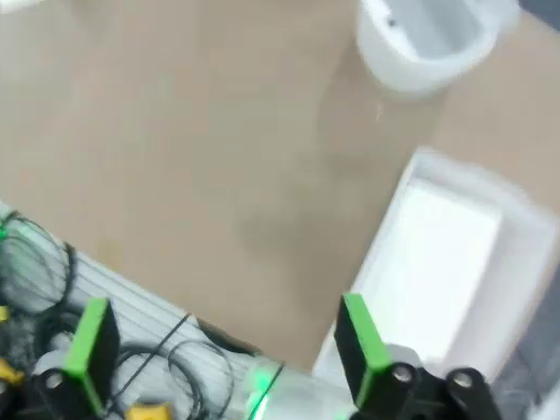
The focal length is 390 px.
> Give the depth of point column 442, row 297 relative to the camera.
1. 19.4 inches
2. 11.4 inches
1. 19.4 inches
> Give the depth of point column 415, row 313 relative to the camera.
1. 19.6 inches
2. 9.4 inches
1. 19.6 inches
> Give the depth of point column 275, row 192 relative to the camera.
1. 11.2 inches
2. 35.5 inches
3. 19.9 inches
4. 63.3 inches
3. 19.9 inches
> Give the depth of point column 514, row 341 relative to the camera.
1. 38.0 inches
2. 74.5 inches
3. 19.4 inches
3. 19.4 inches
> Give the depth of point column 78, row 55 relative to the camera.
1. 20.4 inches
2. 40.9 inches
1. 20.4 inches
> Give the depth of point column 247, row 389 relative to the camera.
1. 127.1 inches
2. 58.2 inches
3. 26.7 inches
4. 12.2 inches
3. 26.7 inches
